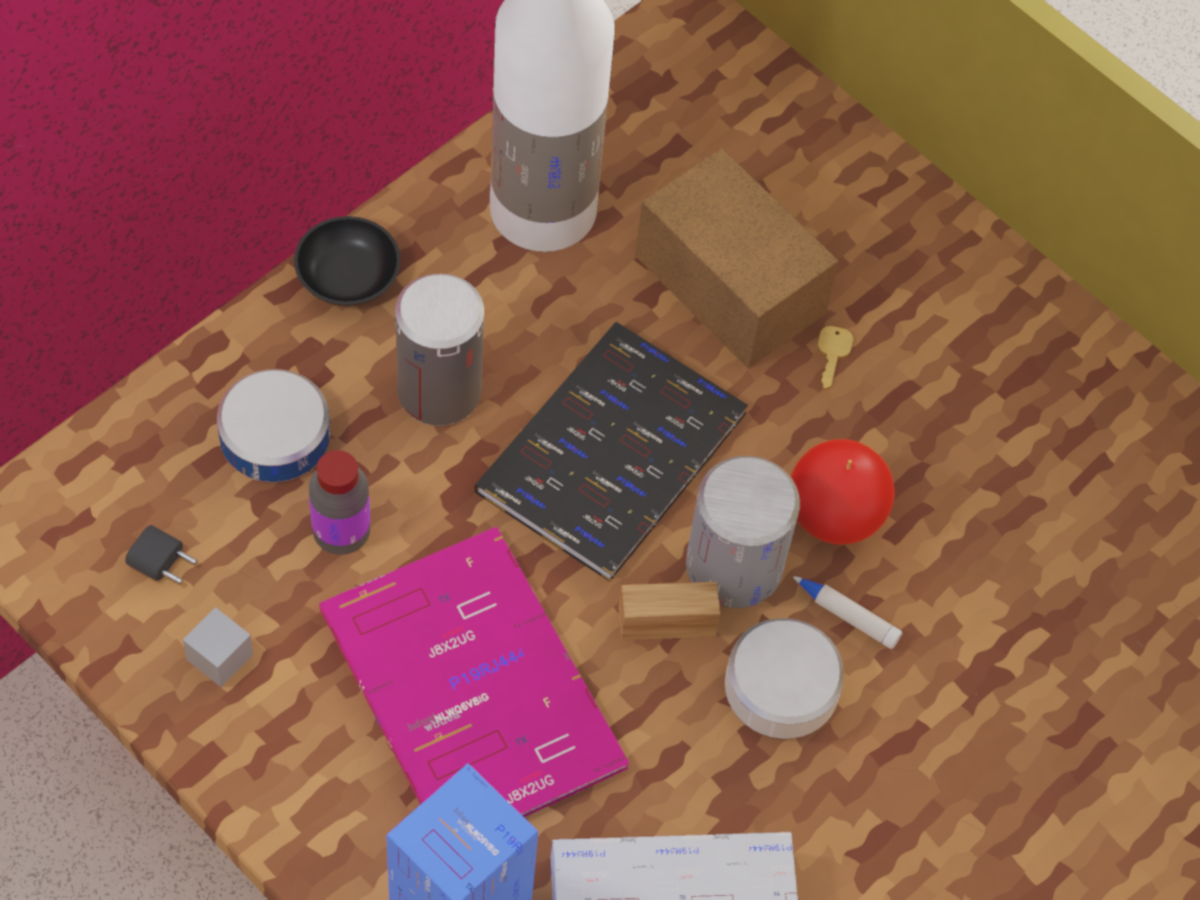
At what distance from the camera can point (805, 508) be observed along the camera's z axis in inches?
75.79

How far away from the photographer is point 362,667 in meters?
1.884

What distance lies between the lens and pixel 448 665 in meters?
1.888

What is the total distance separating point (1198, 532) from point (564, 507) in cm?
49.3

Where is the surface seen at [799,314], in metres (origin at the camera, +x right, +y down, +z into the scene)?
(0.158, -0.107, 2.032)

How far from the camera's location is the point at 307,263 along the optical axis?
6.745ft

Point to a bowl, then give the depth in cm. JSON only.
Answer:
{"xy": [347, 260], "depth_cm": 206.8}

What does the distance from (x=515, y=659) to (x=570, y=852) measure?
0.545 ft

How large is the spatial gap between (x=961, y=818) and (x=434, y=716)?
0.389m

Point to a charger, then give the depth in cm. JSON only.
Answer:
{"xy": [156, 554], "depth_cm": 191.0}

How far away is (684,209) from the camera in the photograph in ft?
6.631

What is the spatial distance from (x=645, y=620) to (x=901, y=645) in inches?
7.79

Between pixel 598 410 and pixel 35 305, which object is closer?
pixel 598 410

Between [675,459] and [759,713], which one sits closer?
[759,713]

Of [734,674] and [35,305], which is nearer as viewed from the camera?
[734,674]

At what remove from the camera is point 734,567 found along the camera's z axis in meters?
1.876

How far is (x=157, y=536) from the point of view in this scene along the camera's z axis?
75.51 inches

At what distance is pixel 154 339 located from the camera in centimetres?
246.9

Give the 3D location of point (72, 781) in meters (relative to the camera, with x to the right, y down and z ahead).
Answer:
(-0.548, 0.344, 2.669)
